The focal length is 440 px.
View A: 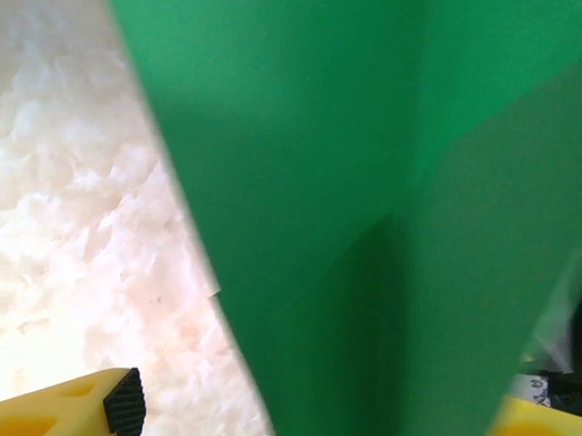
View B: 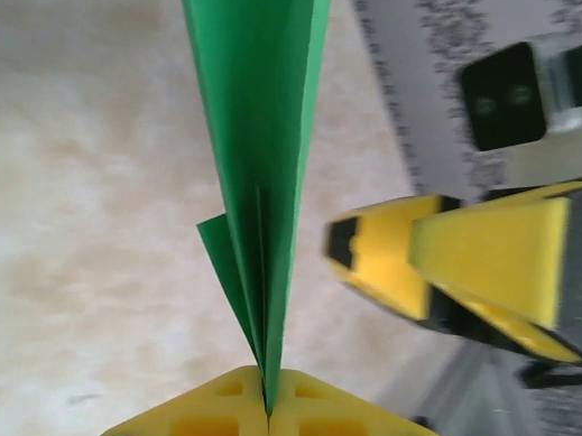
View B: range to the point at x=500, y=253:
12.1 cm
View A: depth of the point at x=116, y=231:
29.4 cm
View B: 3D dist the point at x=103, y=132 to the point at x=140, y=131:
2.7 cm
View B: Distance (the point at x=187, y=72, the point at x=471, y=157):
39.8 cm
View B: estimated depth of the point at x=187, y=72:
34.4 cm
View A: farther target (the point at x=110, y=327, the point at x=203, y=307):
The point at x=203, y=307
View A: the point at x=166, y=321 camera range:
31.9 cm
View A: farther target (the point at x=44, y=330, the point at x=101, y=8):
The point at x=101, y=8
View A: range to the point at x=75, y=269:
26.5 cm
